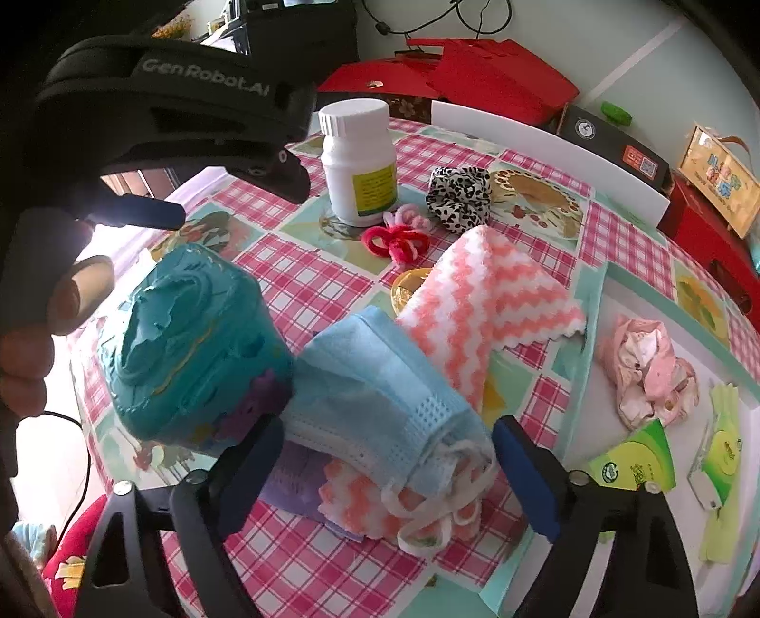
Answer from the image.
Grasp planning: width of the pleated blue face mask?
Around 5.0 cm.
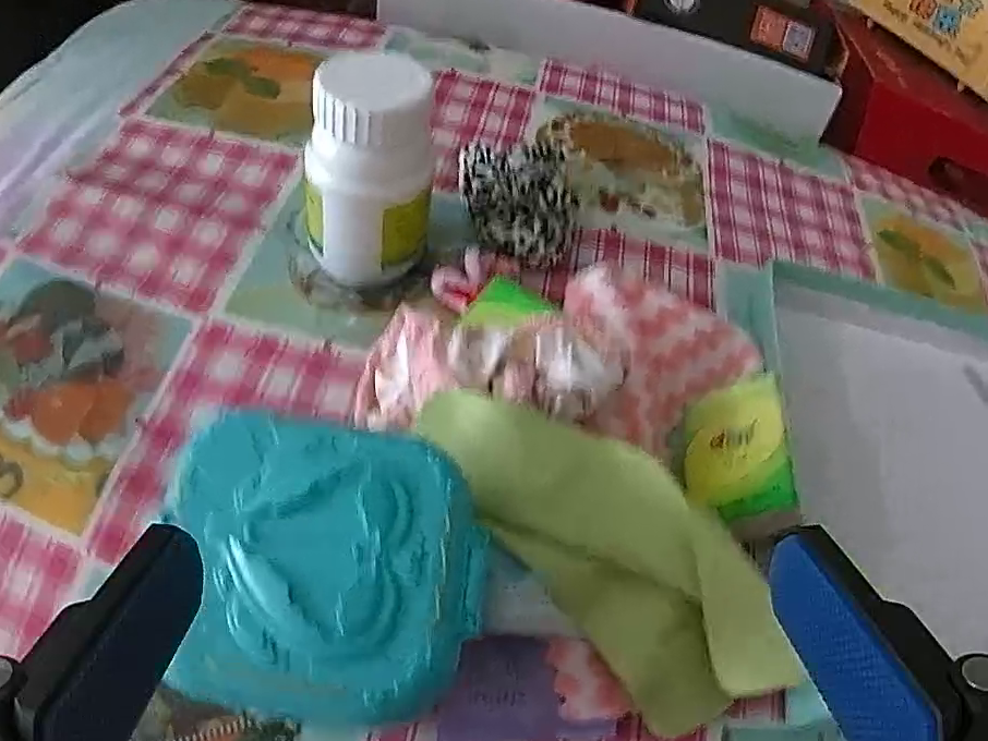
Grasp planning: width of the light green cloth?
Around 5.2 cm.
